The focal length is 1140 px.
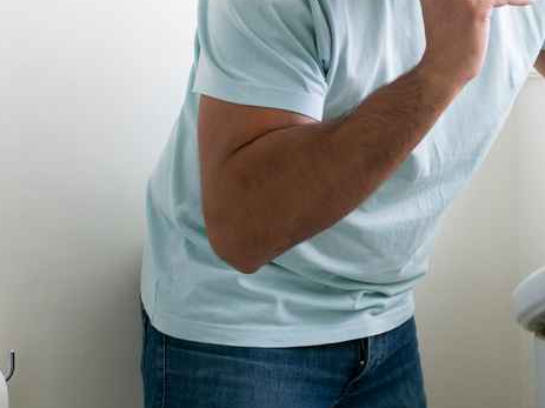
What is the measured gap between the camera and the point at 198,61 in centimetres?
116

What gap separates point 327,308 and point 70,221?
0.35 metres

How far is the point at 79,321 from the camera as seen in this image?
1.40 meters

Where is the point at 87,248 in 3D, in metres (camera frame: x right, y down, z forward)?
(-0.22, 0.05, 1.40)

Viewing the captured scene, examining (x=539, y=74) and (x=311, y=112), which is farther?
(x=539, y=74)

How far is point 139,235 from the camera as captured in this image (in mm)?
1431

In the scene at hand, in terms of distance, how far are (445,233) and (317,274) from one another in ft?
1.64

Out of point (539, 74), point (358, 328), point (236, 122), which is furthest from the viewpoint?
point (539, 74)

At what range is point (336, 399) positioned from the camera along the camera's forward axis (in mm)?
1266

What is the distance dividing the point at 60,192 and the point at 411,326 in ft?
1.44

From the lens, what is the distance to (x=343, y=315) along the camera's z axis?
1236 mm

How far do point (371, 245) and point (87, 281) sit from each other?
1.25ft

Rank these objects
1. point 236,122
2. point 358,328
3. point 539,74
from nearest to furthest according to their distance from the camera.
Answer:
point 236,122 < point 358,328 < point 539,74

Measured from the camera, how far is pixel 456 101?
1206 millimetres

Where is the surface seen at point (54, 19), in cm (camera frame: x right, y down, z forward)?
(-25, -21, 134)

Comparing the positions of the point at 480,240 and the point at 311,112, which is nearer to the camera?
the point at 311,112

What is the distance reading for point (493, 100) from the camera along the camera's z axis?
123cm

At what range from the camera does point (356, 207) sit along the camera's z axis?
1.05 meters

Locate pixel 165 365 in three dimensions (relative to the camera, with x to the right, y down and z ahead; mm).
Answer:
(-111, 170, 1238)

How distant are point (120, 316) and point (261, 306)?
0.30 metres

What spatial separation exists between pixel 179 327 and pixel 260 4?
1.18ft

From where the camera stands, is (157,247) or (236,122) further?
(157,247)

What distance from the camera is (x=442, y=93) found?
1020 mm
